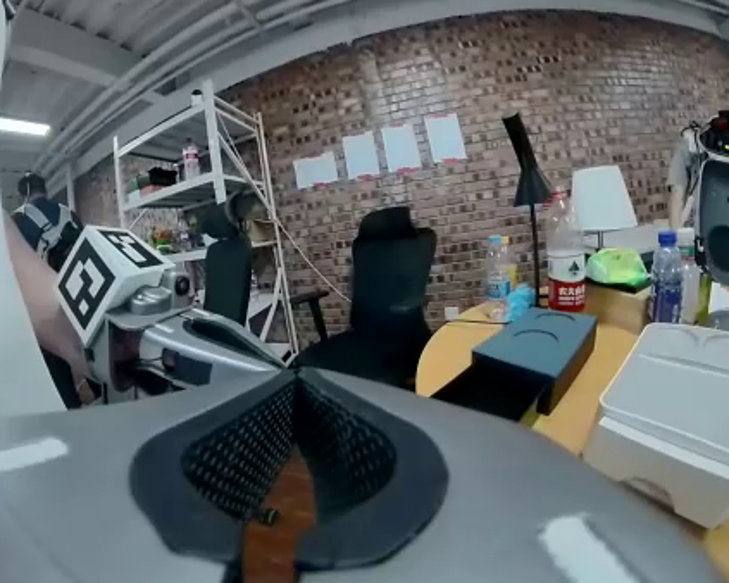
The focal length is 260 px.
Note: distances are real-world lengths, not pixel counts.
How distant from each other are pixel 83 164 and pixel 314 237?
3.321 meters

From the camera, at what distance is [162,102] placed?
1546mm

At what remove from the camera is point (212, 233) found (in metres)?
0.861

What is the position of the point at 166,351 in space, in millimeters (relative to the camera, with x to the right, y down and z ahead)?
(-126, 45, 139)

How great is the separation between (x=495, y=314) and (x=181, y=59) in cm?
242.3

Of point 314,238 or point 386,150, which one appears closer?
point 386,150

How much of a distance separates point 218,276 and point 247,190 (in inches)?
39.76

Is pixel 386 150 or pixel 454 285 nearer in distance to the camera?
pixel 386 150

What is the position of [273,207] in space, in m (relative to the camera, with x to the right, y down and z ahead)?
(-0.638, -0.592, 1.703)

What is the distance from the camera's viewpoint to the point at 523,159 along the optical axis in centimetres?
58.9

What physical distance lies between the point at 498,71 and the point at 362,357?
6.192ft

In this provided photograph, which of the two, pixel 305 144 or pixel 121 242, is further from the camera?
pixel 305 144

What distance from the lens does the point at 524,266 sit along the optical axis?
164.7cm

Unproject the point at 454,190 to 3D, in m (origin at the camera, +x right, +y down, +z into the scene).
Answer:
(0.580, -0.606, 1.571)

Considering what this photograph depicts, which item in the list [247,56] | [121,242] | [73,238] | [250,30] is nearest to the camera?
[121,242]

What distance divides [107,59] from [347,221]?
2.362m

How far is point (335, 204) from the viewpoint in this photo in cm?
168.3

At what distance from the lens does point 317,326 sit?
54.95 inches

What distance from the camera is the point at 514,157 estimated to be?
146.6 cm

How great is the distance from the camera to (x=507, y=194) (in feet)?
5.046

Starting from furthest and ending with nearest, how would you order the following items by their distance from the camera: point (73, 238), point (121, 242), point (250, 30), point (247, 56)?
1. point (247, 56)
2. point (250, 30)
3. point (73, 238)
4. point (121, 242)

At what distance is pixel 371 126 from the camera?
1504 millimetres

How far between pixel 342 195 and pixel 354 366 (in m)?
1.104
